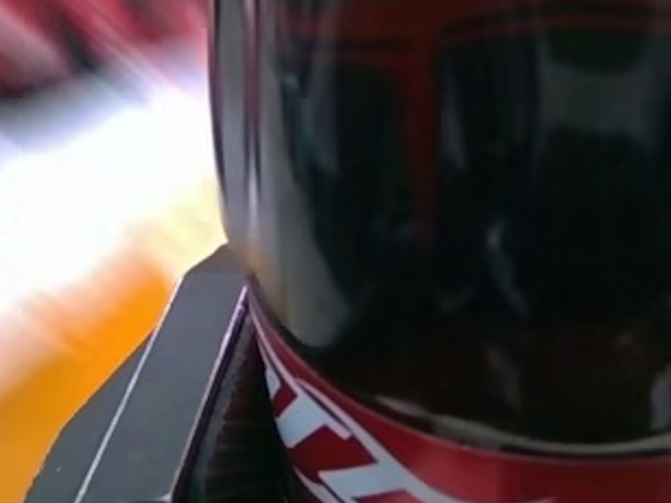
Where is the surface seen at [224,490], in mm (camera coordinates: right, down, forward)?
(-8, 17, 64)

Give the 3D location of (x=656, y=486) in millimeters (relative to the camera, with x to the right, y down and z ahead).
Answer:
(20, 15, 53)

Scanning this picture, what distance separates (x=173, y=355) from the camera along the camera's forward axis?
2.74 inches

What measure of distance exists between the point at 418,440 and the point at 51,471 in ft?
0.08

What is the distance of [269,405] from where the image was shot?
0.231 feet

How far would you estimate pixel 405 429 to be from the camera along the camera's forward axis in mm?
57

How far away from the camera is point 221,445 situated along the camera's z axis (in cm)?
6.4

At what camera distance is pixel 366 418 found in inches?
2.29

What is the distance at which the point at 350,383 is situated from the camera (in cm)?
5.8

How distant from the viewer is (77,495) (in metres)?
0.06

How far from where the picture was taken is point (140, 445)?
0.205 feet

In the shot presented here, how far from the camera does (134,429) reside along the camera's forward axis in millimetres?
64

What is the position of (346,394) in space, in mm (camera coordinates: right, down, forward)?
(1, 10, 59)
